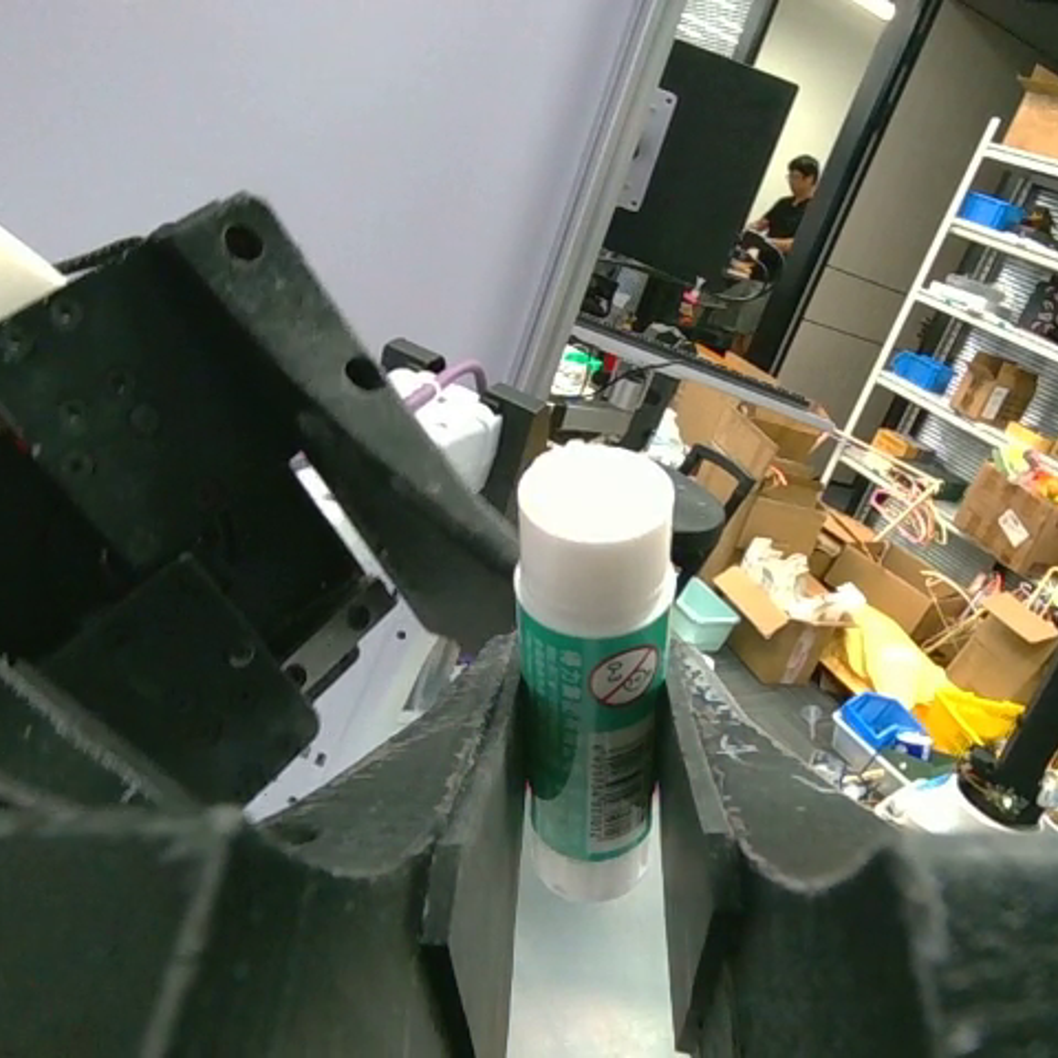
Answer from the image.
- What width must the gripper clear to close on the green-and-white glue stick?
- 1.8 cm
